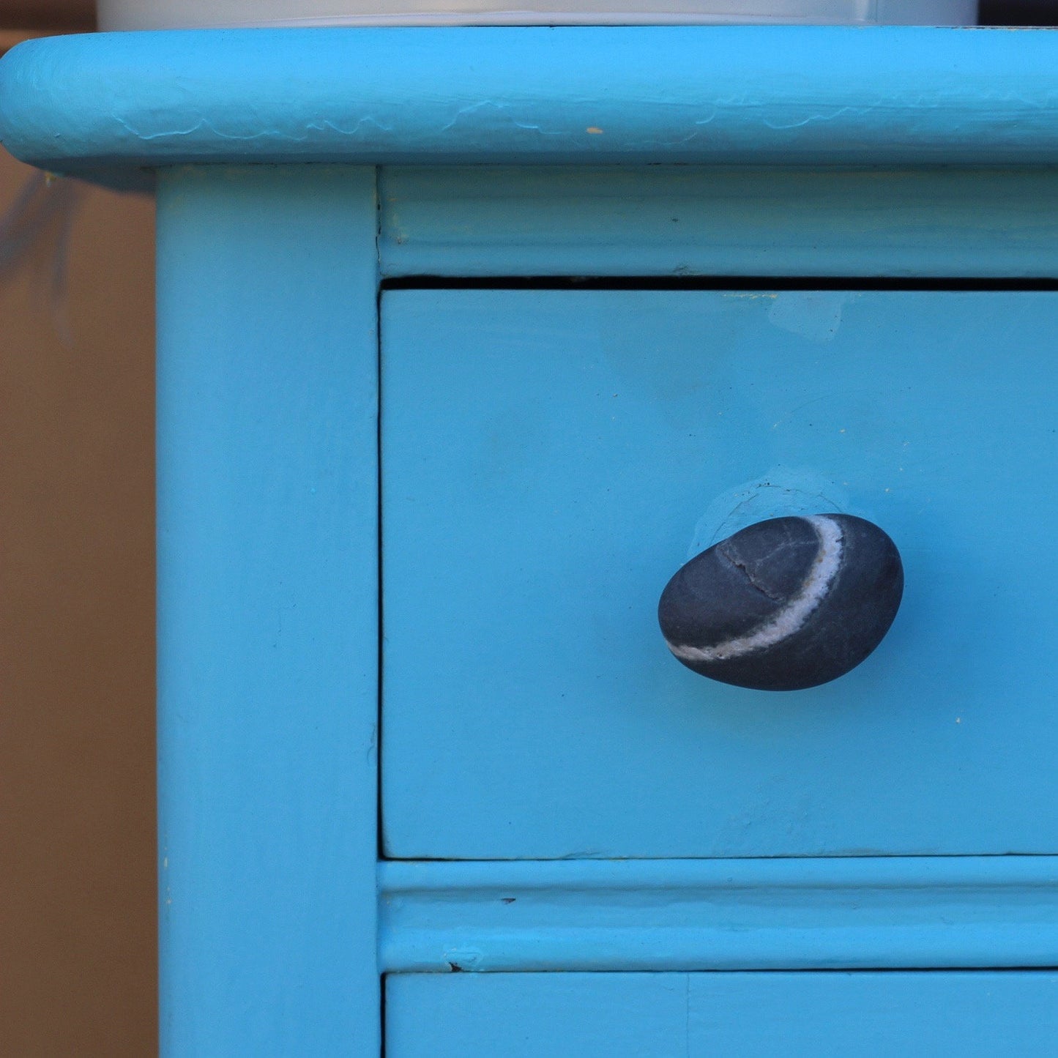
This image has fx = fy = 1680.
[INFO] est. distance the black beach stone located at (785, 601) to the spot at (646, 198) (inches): 3.8
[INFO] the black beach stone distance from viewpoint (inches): 13.9
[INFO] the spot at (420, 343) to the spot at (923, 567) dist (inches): 4.9
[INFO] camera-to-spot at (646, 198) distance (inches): 14.8
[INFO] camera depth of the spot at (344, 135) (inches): 13.7
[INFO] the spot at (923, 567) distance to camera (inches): 15.2
